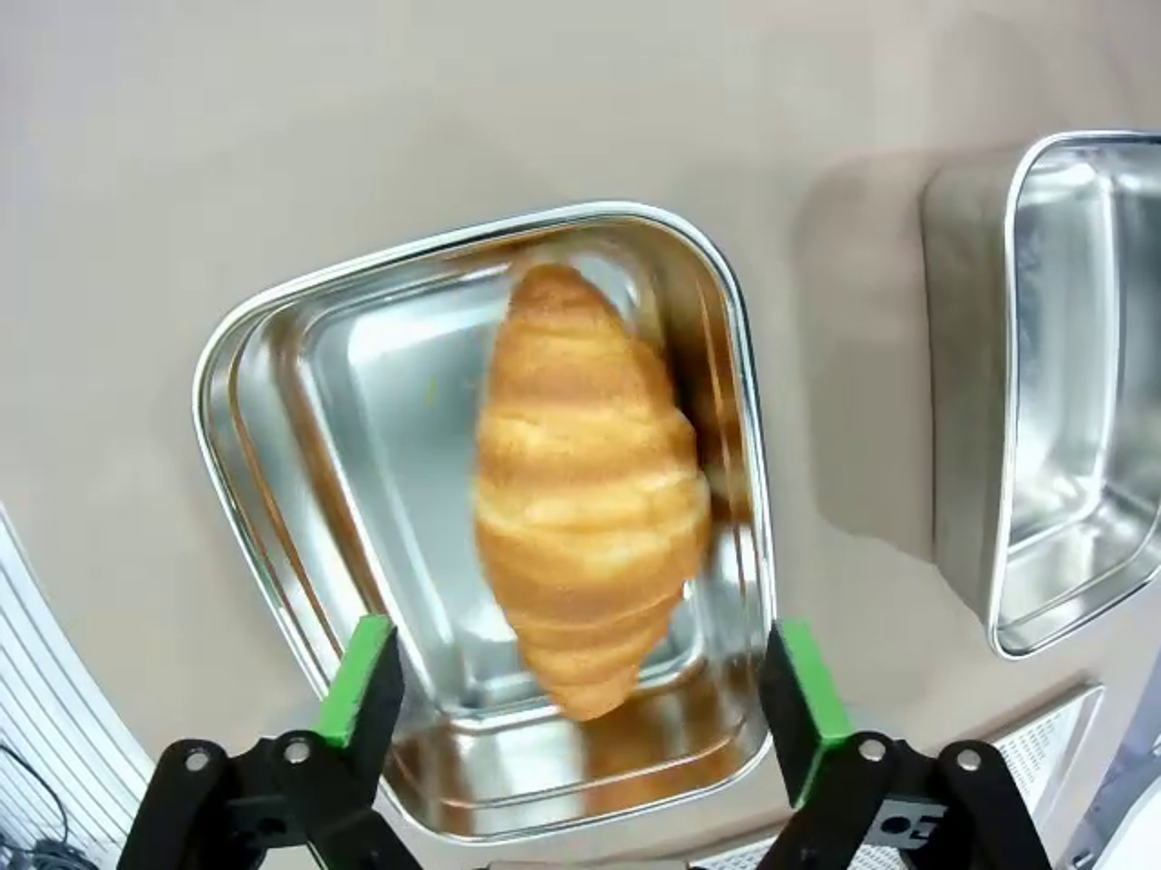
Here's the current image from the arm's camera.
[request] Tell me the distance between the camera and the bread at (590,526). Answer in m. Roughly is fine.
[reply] 0.16 meters
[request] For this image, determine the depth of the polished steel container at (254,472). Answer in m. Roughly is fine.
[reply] 0.15 meters
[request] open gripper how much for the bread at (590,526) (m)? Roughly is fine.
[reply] 0.06 meters
